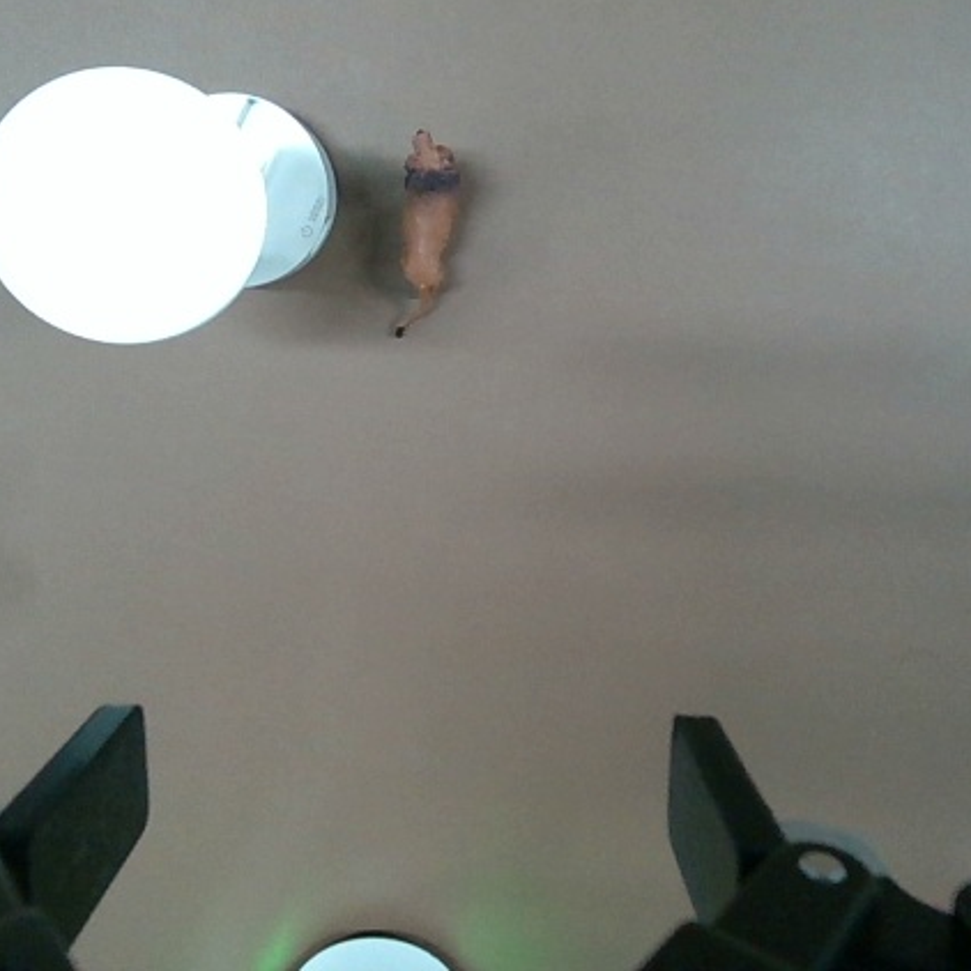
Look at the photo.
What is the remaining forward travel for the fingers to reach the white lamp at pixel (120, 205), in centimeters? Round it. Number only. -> 22
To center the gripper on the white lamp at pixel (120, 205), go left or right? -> left
